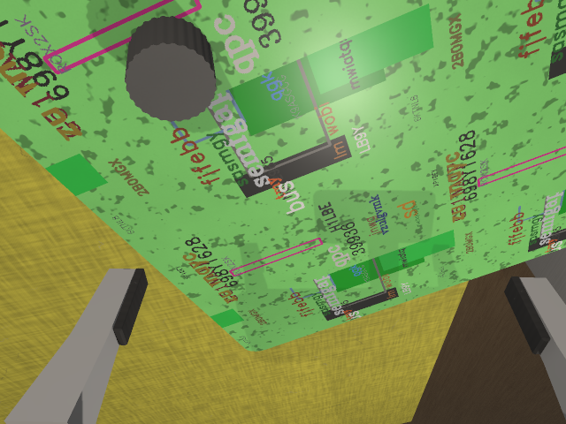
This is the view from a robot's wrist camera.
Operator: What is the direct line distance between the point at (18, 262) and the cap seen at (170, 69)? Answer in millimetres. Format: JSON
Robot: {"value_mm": 175}
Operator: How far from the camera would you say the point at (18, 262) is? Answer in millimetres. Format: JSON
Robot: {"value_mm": 271}
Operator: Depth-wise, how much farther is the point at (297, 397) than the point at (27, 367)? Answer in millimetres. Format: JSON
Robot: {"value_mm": 158}
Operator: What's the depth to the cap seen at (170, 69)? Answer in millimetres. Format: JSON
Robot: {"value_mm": 172}
